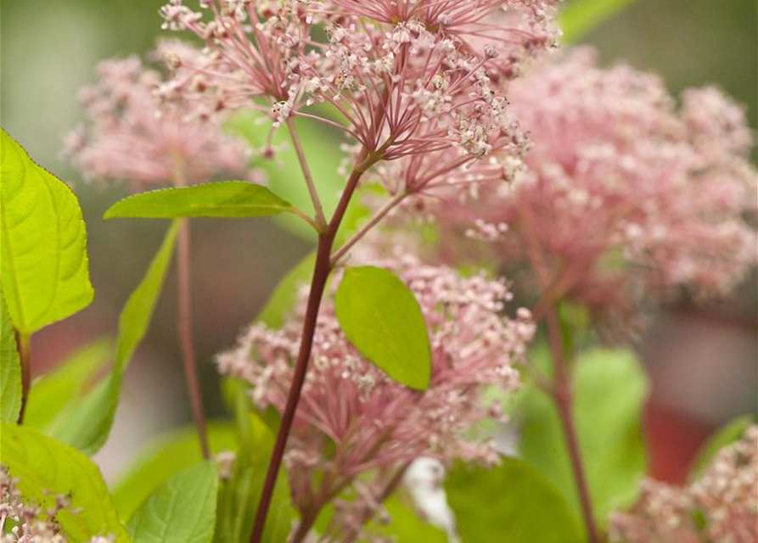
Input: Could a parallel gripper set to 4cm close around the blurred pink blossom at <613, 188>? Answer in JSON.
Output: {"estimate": false}
